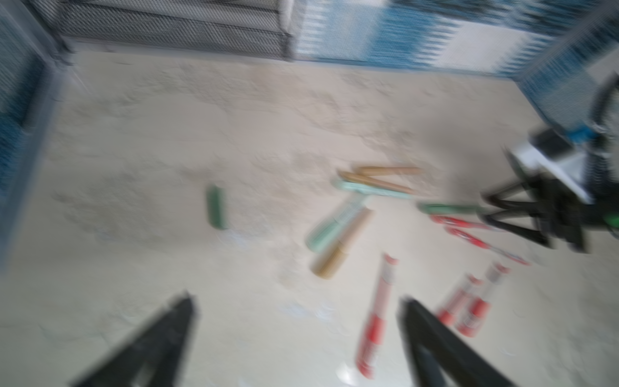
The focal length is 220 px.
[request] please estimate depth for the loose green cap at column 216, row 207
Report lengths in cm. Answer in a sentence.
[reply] Its depth is about 30.7 cm.
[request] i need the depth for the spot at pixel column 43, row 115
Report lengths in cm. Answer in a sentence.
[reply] The camera is 32.4 cm from the spot at pixel column 43, row 115.
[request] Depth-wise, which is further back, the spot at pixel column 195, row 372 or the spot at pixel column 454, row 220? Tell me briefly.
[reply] The spot at pixel column 454, row 220.
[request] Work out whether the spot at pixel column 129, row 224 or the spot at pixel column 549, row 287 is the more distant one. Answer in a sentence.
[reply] The spot at pixel column 549, row 287 is farther.
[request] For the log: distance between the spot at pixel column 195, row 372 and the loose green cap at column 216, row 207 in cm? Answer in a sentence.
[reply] My estimate is 17.8 cm.
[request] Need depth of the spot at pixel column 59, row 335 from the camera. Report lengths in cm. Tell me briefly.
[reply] Roughly 22.9 cm.
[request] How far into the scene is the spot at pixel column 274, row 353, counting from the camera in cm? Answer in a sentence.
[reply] Its depth is about 26.2 cm.
